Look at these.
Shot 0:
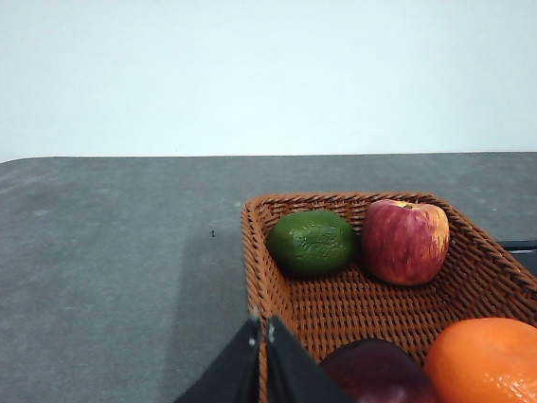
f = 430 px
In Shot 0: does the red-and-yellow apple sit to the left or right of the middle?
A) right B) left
A

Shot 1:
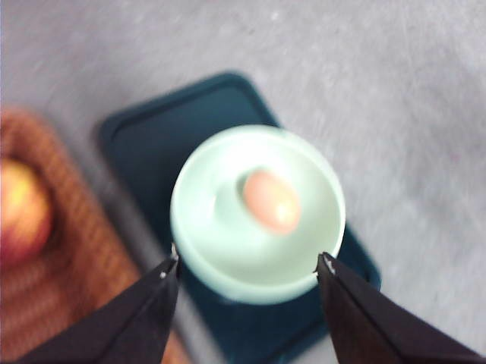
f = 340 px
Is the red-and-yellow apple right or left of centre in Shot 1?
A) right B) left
B

